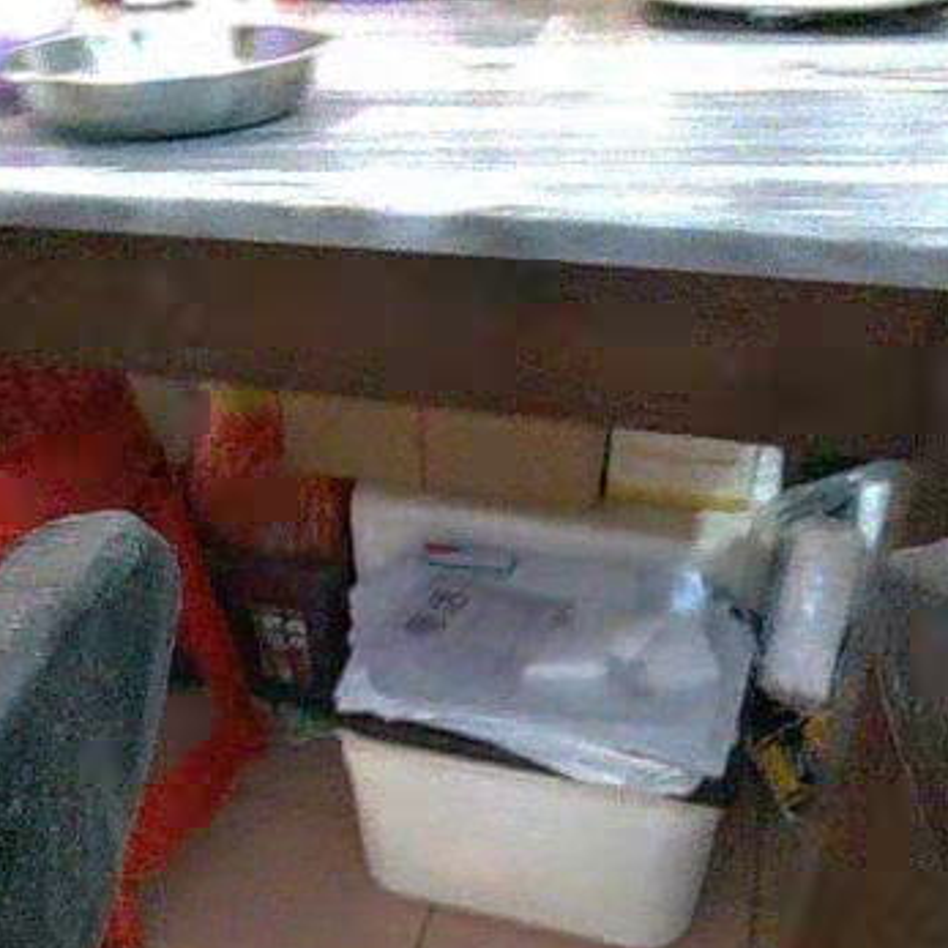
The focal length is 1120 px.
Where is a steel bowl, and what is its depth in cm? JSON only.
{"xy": [214, 94], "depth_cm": 48.5}
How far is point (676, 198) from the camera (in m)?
0.40
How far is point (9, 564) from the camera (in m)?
0.09
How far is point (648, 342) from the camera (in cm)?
44.0
